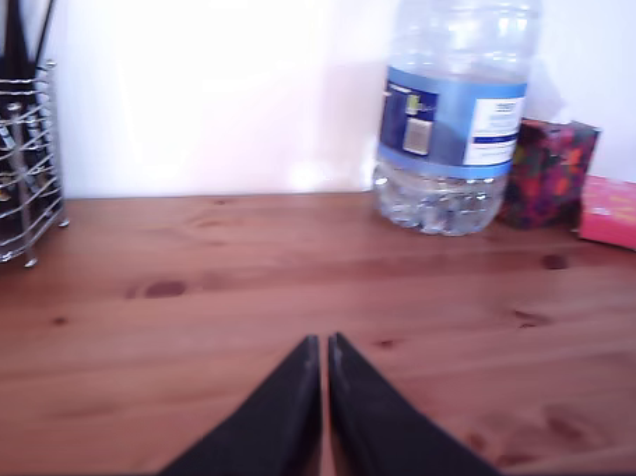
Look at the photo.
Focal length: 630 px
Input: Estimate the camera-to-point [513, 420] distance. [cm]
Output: 43.3 centimeters
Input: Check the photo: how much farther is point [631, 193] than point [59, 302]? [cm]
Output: 29.2 centimeters
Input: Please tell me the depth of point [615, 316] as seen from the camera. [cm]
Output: 58.2 centimeters
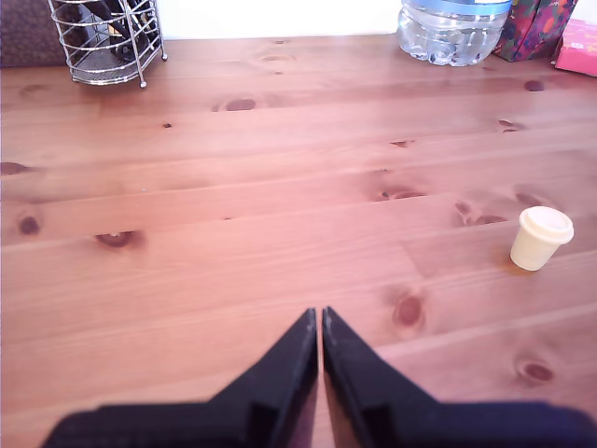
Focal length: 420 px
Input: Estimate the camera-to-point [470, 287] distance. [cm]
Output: 29.5 centimeters
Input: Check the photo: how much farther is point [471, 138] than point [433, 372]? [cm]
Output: 18.2 centimeters
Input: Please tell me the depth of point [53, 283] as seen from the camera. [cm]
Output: 27.7 centimeters
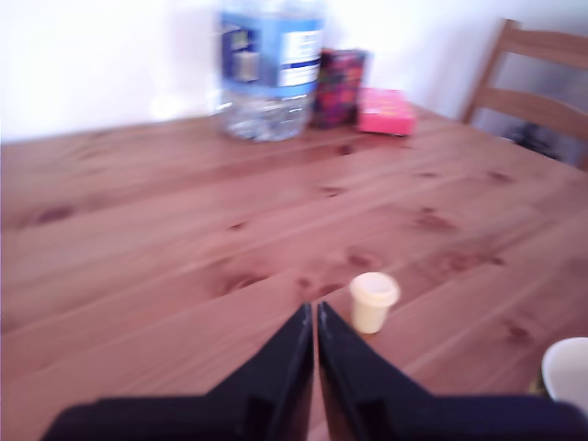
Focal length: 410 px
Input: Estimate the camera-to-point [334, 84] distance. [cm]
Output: 66.2 centimeters
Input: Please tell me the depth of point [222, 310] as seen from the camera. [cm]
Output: 34.6 centimeters
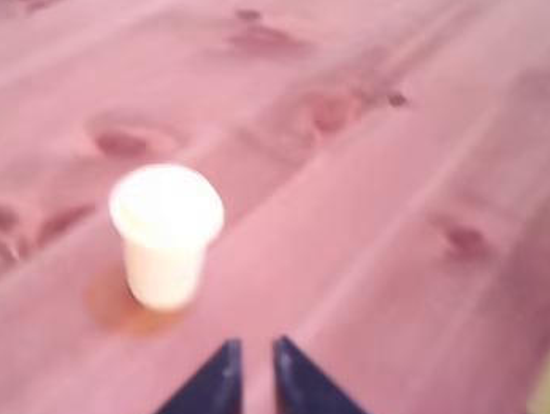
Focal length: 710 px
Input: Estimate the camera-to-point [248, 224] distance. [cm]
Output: 28.8 centimeters
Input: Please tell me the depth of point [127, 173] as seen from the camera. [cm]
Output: 30.0 centimeters
